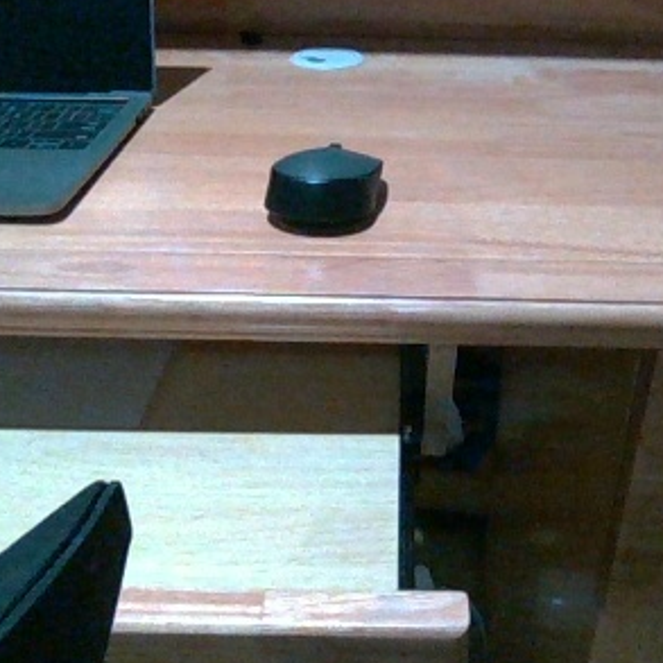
Planning a pinch grasp: is the black mouse seen at (324, 193) narrower than the 30 mm finger gap? (Y/N)
N
Estimate the camera's range to the black mouse seen at (324, 193). Report lengths in mm. Digits only.
465
